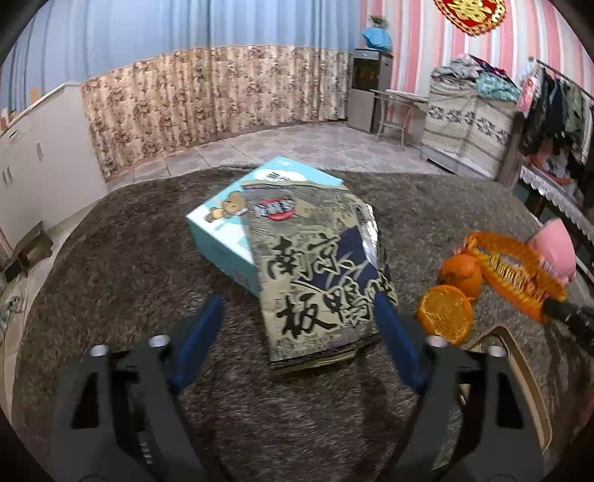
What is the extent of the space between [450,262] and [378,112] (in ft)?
8.47

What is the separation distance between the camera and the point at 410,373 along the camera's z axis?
0.203ft

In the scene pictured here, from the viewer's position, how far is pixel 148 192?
9.55 inches

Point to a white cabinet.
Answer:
[37,156]

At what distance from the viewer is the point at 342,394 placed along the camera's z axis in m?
0.11

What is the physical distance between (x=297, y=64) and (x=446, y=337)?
259.3 cm

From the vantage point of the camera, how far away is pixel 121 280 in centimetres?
15.2

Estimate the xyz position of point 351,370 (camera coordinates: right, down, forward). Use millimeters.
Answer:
(32, 81, 118)

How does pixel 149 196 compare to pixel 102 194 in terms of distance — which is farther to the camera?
pixel 102 194

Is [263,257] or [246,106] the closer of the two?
[263,257]

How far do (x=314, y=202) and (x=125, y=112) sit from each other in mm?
2090

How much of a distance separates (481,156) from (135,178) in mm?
2760

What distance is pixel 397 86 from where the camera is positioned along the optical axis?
6.692 ft

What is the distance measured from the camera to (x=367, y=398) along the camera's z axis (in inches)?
4.11

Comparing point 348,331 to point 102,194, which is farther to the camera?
point 102,194

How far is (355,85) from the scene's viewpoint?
218.8 centimetres

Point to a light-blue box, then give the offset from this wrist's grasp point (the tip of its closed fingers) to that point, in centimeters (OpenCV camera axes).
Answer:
(222, 226), offset (-4.7, -4.1, 1.1)

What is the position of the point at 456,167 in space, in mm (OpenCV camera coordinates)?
(1353, -586, 1543)

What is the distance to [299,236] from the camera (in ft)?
0.43
